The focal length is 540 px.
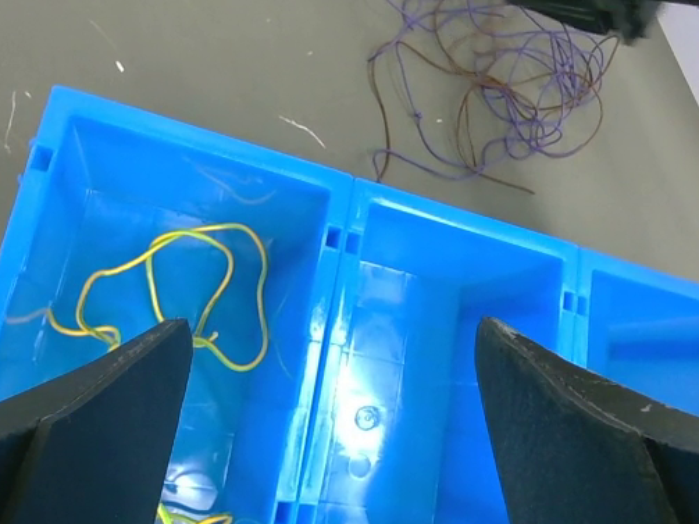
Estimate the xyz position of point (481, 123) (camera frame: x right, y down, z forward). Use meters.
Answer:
(0.114, -0.120, 0.474)

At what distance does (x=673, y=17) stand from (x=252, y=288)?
1.761ft

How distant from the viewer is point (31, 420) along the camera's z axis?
78mm

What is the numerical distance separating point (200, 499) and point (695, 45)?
636 mm

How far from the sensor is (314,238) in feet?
0.96

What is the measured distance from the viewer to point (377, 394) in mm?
390

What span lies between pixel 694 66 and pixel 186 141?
1.855 ft

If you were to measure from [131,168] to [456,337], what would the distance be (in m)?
0.26

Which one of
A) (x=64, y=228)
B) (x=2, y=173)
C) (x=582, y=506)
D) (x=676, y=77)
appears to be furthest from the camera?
(x=676, y=77)

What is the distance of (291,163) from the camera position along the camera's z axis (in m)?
0.28

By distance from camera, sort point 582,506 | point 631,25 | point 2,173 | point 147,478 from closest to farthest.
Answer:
1. point 582,506
2. point 147,478
3. point 2,173
4. point 631,25

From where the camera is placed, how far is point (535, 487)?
105 mm

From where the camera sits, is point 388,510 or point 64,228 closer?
point 64,228

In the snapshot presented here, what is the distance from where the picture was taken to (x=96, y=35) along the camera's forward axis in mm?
365

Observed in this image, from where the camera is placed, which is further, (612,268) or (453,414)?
(453,414)

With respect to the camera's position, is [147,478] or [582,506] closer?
[582,506]

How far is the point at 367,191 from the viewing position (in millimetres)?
294

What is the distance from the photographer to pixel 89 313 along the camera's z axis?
1.077 feet

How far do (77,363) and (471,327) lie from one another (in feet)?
0.89

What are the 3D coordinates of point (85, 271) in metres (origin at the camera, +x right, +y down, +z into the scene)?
(-0.166, 0.006, 0.332)

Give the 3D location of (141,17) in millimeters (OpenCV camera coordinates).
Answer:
(-149, -175, 380)

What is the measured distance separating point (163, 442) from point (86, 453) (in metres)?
0.04

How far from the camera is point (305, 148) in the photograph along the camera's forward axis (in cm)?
40.8
